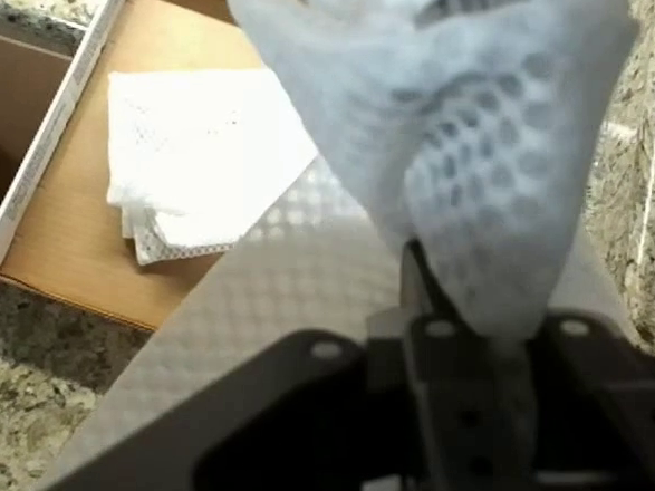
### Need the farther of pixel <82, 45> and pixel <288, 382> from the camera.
That's pixel <82, 45>.

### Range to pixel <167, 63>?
726 millimeters, roughly.

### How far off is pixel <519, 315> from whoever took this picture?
Roughly 140 millimeters from the viewpoint.

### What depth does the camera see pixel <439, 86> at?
128 millimeters from the camera.

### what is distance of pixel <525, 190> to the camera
I'd say 127 millimeters.

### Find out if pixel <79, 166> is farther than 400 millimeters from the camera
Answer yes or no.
Yes

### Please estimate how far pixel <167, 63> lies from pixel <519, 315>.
Somewhere around 636 millimeters.

